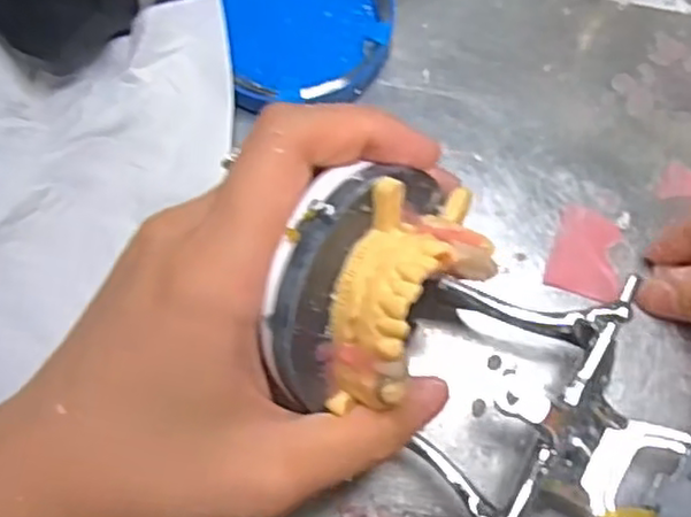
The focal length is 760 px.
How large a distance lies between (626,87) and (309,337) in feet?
0.616

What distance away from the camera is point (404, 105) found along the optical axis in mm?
298

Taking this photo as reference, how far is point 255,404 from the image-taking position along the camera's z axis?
0.624 ft

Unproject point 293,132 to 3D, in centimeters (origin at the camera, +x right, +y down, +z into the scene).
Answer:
(-1.2, -2.9, 18.0)

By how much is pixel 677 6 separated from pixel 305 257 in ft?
0.738

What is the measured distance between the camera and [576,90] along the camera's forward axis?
302mm

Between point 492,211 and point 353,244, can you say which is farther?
point 492,211

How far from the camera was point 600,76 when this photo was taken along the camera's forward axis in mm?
304

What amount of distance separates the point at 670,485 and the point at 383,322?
114 mm

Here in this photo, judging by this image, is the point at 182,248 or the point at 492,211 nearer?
the point at 182,248

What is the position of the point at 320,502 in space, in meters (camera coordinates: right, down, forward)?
(-0.009, 0.085, 0.258)

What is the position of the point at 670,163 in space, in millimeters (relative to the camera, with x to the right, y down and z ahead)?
(124, -36, 290)

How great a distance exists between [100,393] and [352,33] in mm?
184

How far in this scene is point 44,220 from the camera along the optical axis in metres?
0.277

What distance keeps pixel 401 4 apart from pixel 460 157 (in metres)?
0.072

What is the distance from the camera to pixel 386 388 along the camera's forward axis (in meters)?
0.189

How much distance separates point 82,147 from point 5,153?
31mm

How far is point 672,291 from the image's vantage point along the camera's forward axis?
0.860 feet

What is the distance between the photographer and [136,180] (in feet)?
0.910

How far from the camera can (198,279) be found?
0.589 feet
